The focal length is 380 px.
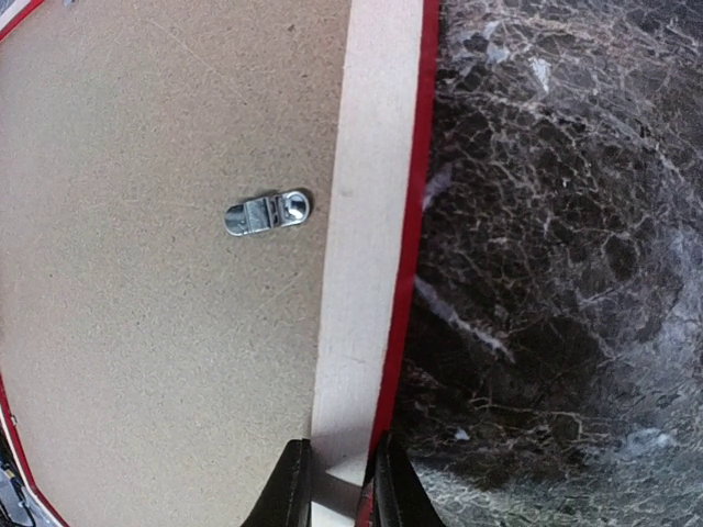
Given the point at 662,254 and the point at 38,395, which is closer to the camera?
the point at 662,254

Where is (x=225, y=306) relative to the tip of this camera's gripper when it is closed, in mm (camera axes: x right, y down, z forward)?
(-33, -40, 8)

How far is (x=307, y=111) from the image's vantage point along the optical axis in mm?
86

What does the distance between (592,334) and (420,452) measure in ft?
0.189

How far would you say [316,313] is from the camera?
92 millimetres

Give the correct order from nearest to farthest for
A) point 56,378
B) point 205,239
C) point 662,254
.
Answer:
1. point 662,254
2. point 205,239
3. point 56,378

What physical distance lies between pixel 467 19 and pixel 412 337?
83mm

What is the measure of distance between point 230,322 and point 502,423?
8.0 cm

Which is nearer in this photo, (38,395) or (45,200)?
(45,200)

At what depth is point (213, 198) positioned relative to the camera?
0.098m

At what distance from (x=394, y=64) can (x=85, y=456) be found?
0.229 m

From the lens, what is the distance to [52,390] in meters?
0.156

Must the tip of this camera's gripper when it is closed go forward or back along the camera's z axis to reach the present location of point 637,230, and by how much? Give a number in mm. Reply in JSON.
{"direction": "back", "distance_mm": 24}

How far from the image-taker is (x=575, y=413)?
80 mm

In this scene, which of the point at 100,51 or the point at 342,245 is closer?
the point at 342,245

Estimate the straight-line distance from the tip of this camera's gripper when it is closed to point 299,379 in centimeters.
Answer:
2.4

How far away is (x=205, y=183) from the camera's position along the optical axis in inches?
3.86

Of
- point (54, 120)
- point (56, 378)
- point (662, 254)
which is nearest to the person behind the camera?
point (662, 254)

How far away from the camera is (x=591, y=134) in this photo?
71mm

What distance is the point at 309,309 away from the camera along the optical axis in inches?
3.65

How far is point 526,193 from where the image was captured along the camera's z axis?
0.079 meters

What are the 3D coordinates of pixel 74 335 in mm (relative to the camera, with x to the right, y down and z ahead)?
(-117, 31, 135)

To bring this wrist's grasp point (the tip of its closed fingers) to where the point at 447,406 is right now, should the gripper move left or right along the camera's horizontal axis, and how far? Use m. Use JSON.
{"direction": "right", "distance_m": 0.028}

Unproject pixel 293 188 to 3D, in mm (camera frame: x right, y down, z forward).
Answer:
(-12, -18, 89)

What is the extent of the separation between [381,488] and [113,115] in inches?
5.54

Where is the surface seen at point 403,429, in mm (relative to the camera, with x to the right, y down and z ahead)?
(18, 47, 99)

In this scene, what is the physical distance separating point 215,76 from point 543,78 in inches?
3.39
